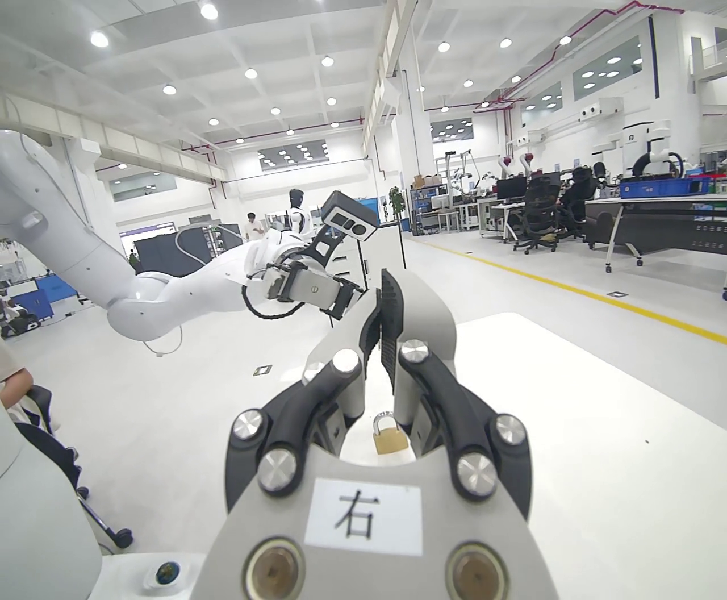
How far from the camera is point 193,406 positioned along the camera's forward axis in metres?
1.844

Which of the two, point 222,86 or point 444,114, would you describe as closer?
point 222,86

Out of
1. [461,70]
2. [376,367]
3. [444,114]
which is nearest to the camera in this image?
[376,367]

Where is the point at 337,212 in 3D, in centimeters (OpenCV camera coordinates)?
(-3.9, -8.8, 32.7)

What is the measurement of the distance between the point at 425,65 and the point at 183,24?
13.389 feet

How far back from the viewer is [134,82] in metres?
3.817

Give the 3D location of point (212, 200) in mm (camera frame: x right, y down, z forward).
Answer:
(-3779, -2019, 6303)

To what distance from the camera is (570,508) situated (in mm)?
252

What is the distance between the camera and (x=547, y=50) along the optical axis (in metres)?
5.232

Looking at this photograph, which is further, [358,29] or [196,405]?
[358,29]

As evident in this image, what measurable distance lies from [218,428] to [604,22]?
26.068ft

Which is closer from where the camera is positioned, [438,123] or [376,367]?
[376,367]

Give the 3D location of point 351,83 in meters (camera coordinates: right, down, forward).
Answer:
(-0.381, -4.098, 5.391)

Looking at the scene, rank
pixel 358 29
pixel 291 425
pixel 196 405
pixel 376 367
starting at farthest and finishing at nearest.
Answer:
pixel 358 29, pixel 196 405, pixel 376 367, pixel 291 425

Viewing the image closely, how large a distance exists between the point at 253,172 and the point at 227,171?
612 millimetres

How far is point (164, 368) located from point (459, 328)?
2.988 metres

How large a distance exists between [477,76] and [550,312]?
5878 millimetres

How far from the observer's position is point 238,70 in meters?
4.261

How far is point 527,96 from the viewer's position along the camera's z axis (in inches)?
250.98

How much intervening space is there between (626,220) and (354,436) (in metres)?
3.619

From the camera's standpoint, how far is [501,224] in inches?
214.04

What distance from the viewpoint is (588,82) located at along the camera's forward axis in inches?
210.14

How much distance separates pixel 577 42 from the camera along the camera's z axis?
490.1 cm
